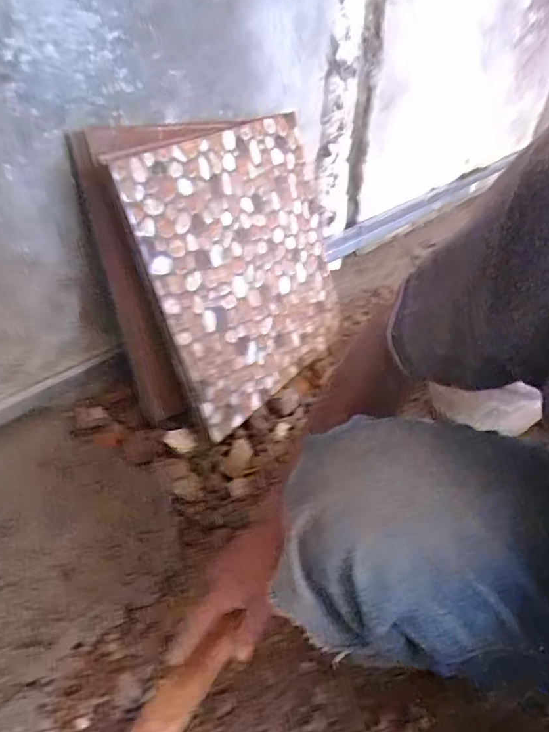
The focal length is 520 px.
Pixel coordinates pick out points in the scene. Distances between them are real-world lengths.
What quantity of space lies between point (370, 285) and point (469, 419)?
830 millimetres

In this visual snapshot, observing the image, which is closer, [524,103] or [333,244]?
[333,244]

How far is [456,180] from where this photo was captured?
153.4 centimetres

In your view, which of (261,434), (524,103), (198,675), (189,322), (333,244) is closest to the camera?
(198,675)

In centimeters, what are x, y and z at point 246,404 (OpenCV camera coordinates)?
(-4.4, 6.1, 81.4)

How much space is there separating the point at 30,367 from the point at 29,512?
22.2 cm

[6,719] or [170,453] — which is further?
[170,453]

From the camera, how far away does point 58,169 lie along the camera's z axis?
682 millimetres

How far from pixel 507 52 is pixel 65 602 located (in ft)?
5.40

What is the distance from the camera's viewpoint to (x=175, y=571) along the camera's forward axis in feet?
2.05

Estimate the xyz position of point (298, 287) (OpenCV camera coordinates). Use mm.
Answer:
(41, -132, 916)

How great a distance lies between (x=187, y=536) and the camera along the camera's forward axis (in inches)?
26.03

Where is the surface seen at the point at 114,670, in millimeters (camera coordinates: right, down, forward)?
(-172, 327, 533)

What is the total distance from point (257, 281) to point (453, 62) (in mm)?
868

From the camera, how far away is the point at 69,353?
2.635ft

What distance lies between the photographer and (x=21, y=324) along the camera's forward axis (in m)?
0.74

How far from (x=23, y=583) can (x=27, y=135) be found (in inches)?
20.84

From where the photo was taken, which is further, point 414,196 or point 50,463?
point 414,196

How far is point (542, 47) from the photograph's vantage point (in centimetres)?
157.3

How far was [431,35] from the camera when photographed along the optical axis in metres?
1.18

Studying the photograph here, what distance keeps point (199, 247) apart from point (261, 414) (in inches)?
10.79

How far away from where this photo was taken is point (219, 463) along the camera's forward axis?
76.8cm

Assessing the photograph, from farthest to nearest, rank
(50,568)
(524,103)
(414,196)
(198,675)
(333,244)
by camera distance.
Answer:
(524,103) → (414,196) → (333,244) → (50,568) → (198,675)
